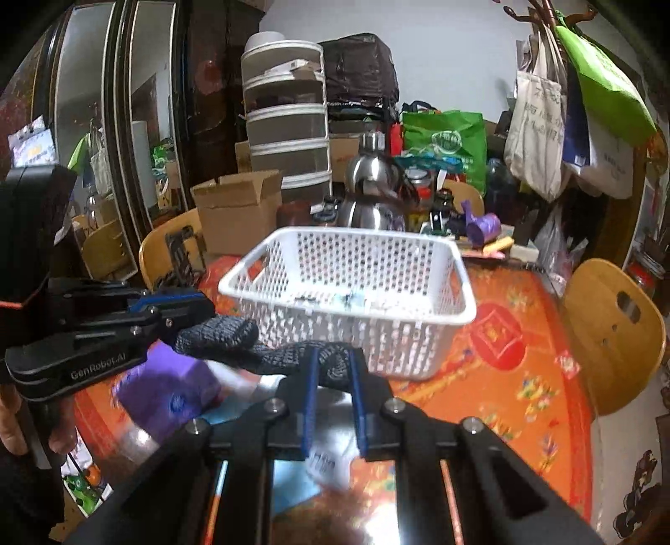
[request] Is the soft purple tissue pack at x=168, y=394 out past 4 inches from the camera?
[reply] Yes
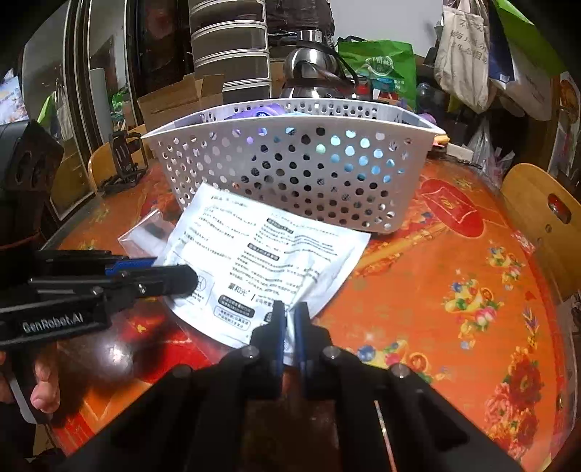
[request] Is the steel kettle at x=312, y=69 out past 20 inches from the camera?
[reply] No
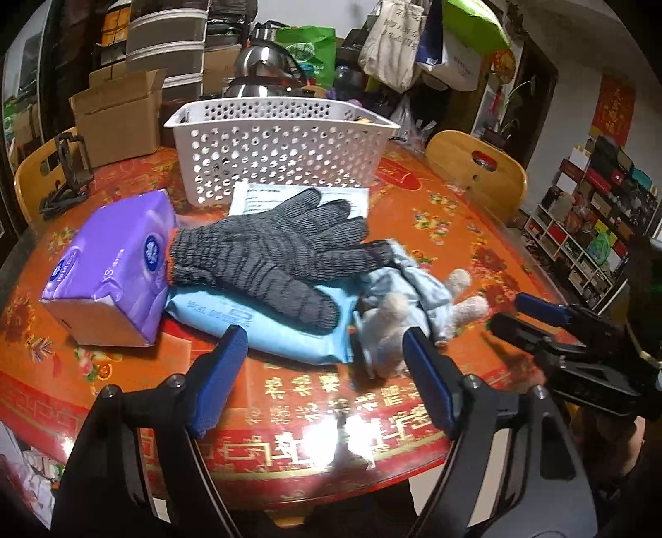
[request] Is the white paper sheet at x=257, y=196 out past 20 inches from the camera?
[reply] No
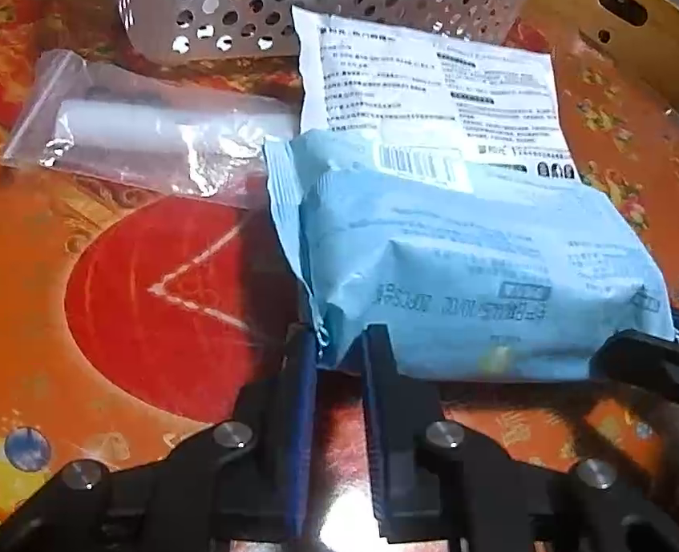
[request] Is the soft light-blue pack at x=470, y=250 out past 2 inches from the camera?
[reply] Yes
